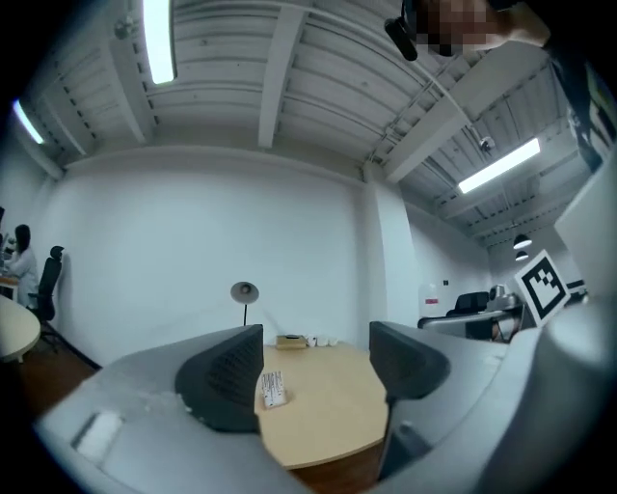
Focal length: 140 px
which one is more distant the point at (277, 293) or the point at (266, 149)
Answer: The point at (266, 149)
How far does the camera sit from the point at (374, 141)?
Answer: 4.9 feet
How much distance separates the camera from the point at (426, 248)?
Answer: 6.5 feet
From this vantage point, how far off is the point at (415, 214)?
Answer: 6.9 feet
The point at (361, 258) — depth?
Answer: 5.0 feet
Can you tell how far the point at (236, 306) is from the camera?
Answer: 3.4 feet
